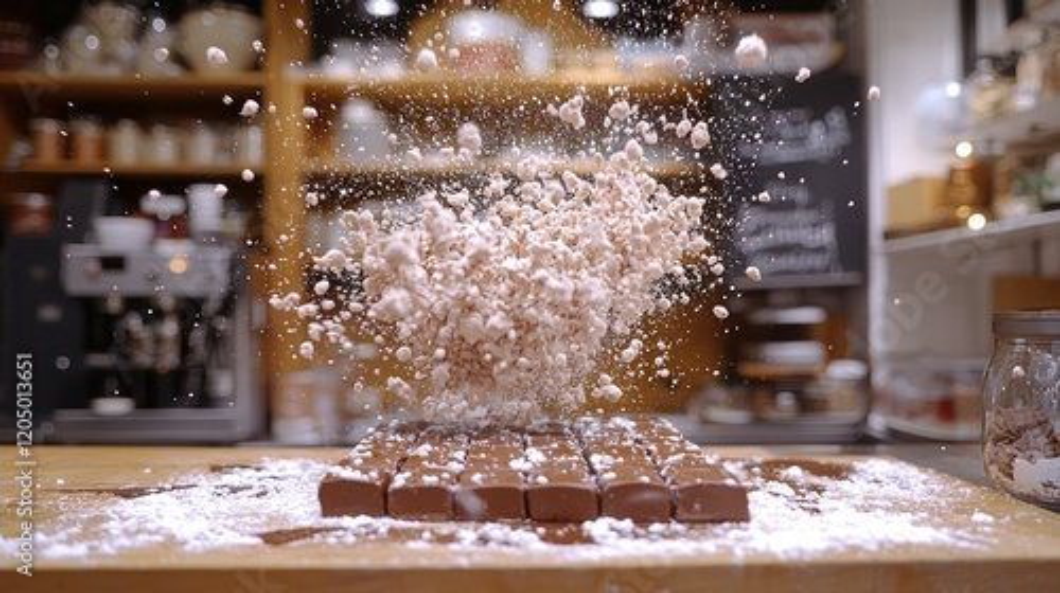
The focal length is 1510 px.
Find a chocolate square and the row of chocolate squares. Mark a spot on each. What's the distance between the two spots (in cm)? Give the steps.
Chocolate square: at (490, 496), depth ~ 63.4 cm
Row of chocolate squares: at (535, 494), depth ~ 63.3 cm
Offset across the image ~ 1.9 cm
Depth offset = 63.4 - 63.3 = 0.1 cm
Straight-line distance = sqrt(offset across the image**2 + depth offset**2) = sqrt(1.9**2 + 0.1**2) = 1.9 cm
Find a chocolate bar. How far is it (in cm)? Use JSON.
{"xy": [535, 473], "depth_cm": 65.1}
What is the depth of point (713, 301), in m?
0.769
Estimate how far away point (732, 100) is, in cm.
78.5
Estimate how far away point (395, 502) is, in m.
0.638
